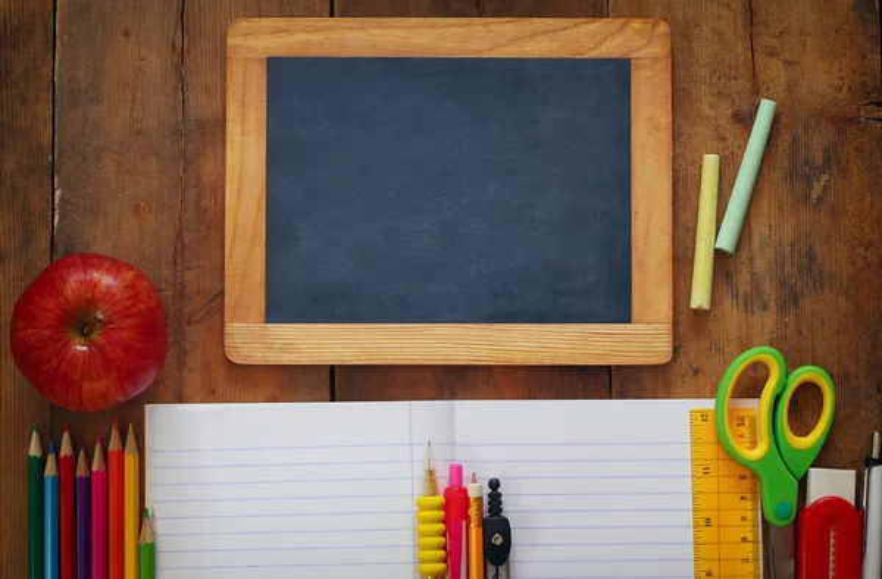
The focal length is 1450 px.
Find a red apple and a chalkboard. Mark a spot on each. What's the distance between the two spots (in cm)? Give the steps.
Red apple: pixel (88, 332), depth ≈ 66.2 cm
Chalkboard: pixel (449, 191), depth ≈ 69.9 cm
Gap across the image ≈ 17.7 cm
Depth gap = 69.9 - 66.2 = 3.7 cm
Distance = √(gap across the image² + depth gap²) = √(17.7² + 3.7²) = 18.1 cm
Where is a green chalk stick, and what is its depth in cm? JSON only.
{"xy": [746, 178], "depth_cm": 70.0}
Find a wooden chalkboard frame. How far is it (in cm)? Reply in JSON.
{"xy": [453, 335], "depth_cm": 69.7}
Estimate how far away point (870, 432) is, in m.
0.704
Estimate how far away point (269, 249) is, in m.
0.697
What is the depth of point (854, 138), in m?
0.714
